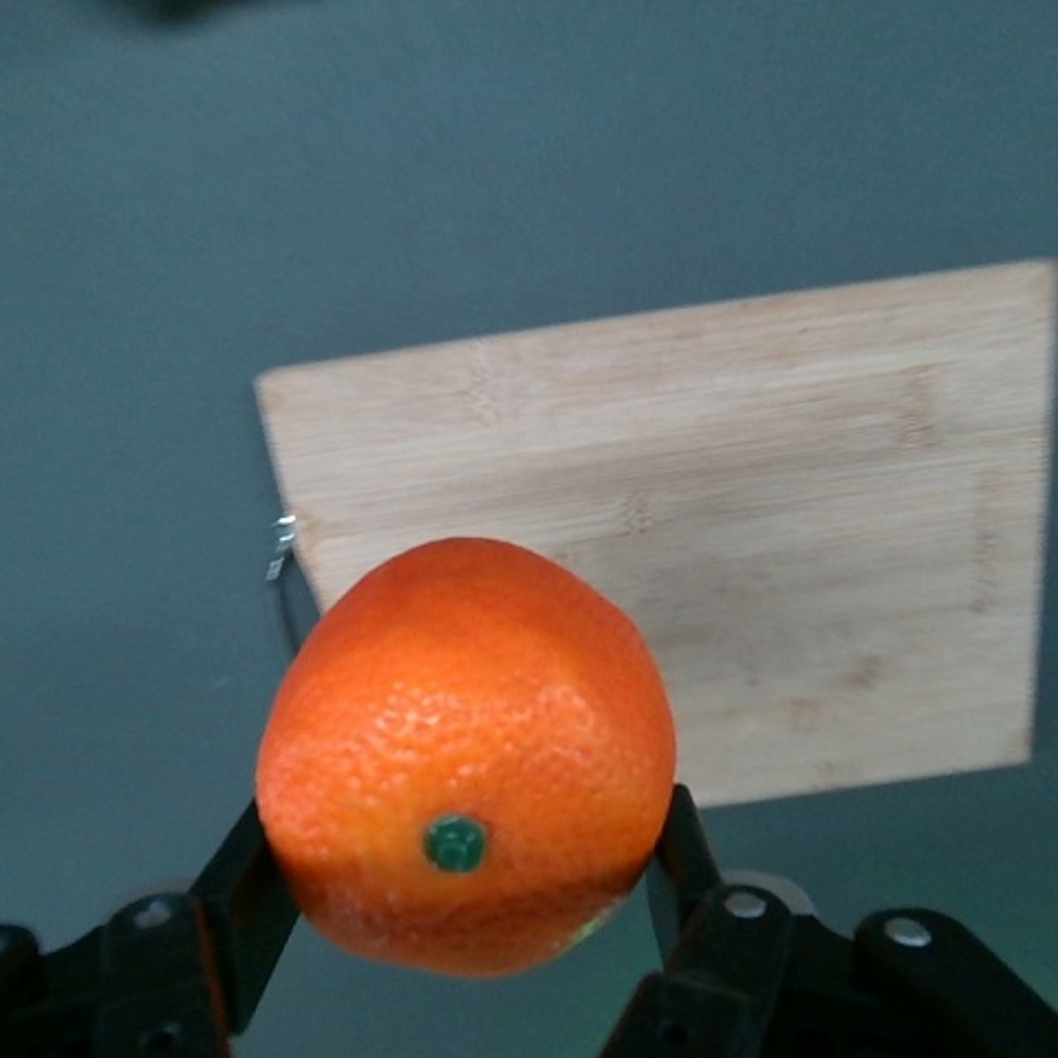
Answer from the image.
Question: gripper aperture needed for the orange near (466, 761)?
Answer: I'd estimate 6.3 centimetres.

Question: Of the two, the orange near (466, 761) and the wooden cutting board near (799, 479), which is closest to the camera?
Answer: Going with the orange.

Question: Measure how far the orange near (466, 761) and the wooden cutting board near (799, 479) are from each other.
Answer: roughly 28.6 centimetres

